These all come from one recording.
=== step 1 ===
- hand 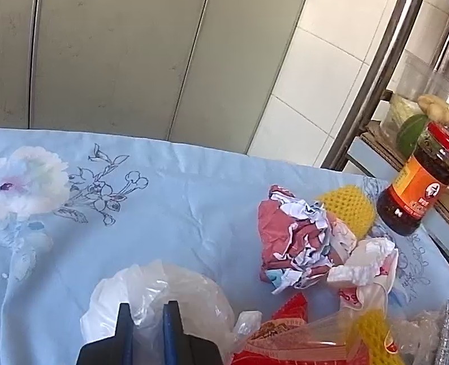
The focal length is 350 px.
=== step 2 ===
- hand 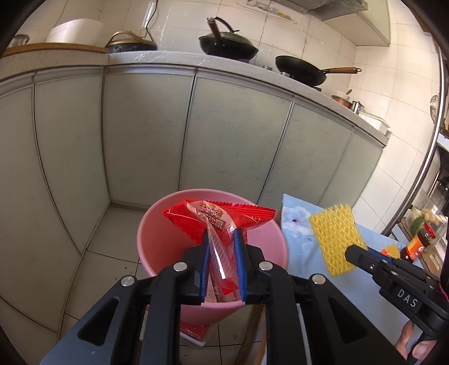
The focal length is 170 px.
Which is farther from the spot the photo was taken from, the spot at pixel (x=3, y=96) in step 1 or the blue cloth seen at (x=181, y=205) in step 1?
spot at pixel (x=3, y=96) in step 1
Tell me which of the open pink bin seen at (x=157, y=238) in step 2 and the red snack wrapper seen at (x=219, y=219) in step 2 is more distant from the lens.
open pink bin
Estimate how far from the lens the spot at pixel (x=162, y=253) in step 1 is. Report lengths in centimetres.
24
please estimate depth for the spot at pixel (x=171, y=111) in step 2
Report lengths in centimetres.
59
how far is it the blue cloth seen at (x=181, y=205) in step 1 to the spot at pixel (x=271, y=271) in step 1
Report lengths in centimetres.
10
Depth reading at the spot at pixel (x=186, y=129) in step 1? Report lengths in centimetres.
100
